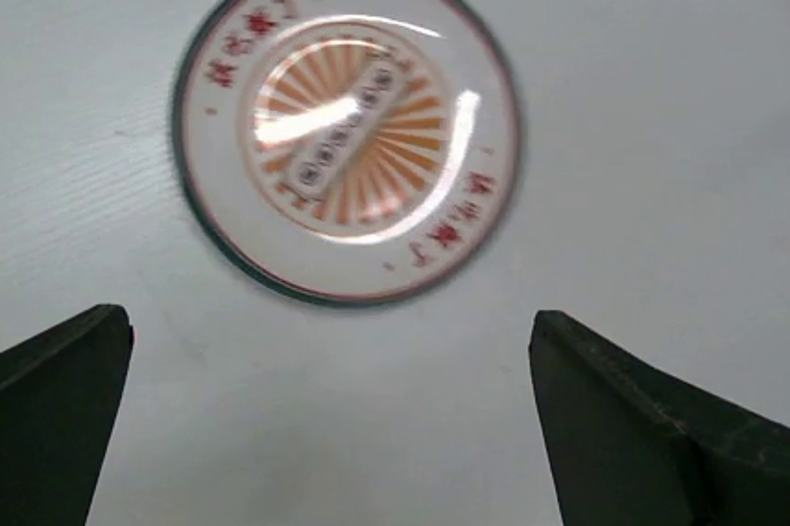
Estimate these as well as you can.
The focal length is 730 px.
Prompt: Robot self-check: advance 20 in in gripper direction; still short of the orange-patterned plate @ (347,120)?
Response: no

